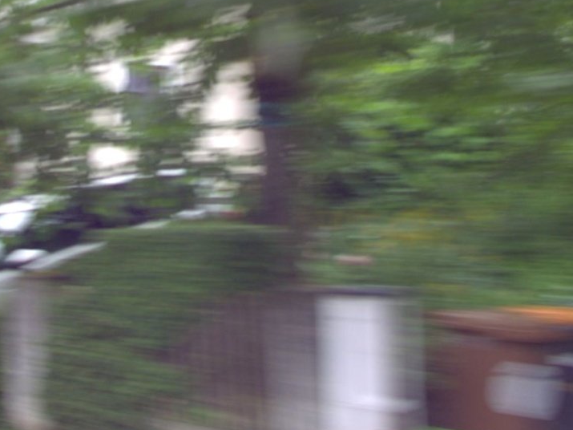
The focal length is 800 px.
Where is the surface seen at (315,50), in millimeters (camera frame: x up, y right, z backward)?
(750, 120, -3882)

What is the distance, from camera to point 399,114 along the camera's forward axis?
7988mm

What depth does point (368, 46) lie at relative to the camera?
13.2 feet

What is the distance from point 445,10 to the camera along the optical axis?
10.2 feet

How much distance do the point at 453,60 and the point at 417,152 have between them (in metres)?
5.31

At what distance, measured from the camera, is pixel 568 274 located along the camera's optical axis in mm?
6913

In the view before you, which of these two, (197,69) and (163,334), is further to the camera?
(163,334)

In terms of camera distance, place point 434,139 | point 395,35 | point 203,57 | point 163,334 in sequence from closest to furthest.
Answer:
point 203,57 → point 395,35 → point 163,334 → point 434,139

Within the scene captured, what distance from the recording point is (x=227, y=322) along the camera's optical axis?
4.17 metres

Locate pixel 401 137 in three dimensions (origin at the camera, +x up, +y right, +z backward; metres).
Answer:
(0.80, 1.17, -8.95)

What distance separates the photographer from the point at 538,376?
437 cm

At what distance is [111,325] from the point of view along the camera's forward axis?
15.0 feet

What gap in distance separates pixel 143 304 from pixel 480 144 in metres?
6.02

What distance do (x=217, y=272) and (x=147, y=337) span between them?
61 centimetres

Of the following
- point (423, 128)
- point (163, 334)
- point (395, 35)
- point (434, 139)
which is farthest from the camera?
point (434, 139)

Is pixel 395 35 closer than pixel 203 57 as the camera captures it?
No

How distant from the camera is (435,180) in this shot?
890cm

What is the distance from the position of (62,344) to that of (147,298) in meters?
0.83

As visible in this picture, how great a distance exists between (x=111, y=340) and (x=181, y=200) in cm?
330

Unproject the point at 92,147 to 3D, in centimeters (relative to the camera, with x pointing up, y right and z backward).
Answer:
(116, -336, -1358)

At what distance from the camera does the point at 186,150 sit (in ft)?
23.6

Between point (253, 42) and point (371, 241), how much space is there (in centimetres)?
352

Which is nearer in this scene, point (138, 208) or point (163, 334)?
point (163, 334)
